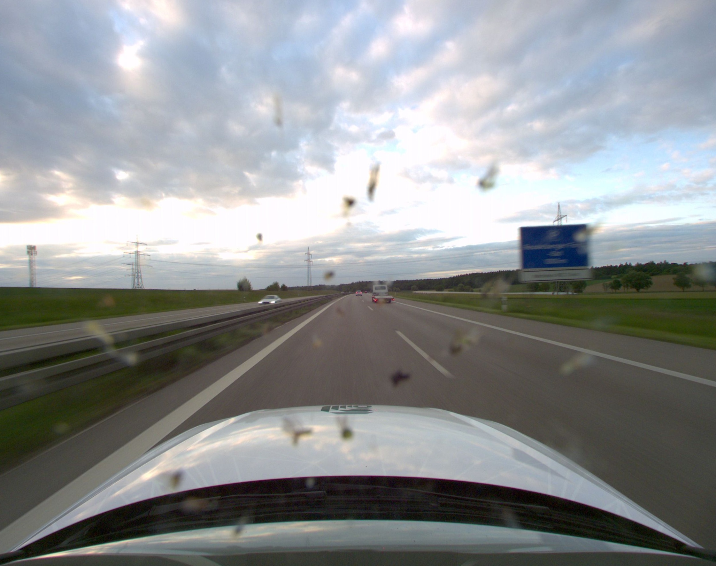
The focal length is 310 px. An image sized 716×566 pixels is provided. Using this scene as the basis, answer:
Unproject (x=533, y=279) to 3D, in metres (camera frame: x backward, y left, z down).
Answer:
(-18.61, -10.14, -0.16)

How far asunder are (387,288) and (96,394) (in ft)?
118

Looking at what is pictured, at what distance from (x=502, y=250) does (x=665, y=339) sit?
1075 cm

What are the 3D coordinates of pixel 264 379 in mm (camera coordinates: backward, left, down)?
(-5330, 1662, 1673)

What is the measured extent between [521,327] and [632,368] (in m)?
6.24

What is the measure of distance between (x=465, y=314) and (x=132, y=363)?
55.3 ft

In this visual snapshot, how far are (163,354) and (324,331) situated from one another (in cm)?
650

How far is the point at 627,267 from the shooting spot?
1757 centimetres

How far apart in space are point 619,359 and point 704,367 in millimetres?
1187

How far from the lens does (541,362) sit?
647cm

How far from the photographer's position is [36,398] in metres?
3.23

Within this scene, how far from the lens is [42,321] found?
19.6 metres

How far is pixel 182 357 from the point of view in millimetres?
6859

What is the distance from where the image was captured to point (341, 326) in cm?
1329

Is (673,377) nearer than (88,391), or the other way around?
(88,391)

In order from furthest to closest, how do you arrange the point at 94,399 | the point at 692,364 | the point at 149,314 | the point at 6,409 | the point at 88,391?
1. the point at 149,314
2. the point at 692,364
3. the point at 88,391
4. the point at 94,399
5. the point at 6,409

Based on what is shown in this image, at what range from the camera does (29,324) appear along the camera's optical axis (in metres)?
18.6

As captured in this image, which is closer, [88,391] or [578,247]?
[88,391]

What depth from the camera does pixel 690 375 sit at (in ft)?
18.2

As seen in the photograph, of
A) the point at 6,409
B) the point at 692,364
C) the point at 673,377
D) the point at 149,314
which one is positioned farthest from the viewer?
the point at 149,314

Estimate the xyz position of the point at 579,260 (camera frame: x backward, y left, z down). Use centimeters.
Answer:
(-1864, -1271, -126)

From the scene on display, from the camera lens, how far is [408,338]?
32.1ft

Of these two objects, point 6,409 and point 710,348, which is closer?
point 6,409
